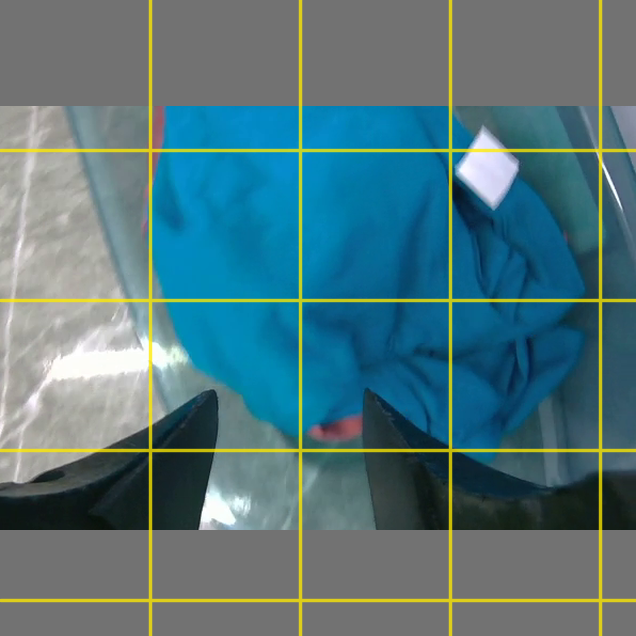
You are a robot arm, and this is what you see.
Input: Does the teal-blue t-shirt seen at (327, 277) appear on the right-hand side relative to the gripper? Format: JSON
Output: {"answer": true}
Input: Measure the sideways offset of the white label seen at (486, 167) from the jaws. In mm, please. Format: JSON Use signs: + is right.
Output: {"right_mm": 88}
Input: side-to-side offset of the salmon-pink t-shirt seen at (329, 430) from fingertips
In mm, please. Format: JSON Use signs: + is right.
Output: {"right_mm": 22}
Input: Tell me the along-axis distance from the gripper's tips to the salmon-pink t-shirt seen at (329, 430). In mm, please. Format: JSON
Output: {"answer_mm": 51}
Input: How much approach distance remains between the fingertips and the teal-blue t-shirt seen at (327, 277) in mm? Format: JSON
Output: {"answer_mm": 58}
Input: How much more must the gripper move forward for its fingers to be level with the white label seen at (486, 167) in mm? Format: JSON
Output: {"answer_mm": 103}
